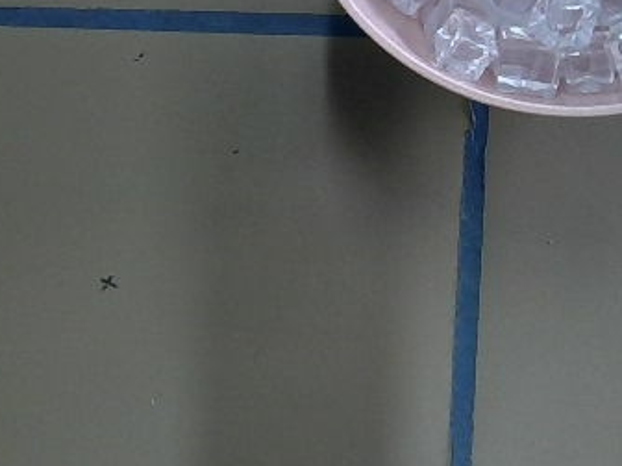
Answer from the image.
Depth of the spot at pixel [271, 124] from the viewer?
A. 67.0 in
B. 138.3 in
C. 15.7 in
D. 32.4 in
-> C
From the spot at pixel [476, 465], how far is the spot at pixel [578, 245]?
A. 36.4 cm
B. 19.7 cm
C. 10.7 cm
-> C
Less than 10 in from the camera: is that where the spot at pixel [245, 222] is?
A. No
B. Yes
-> A
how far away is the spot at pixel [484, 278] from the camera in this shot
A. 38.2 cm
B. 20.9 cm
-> A
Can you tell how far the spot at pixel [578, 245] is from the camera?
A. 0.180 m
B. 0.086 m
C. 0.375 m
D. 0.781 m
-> C
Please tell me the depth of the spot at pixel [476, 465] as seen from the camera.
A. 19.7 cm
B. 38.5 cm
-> B
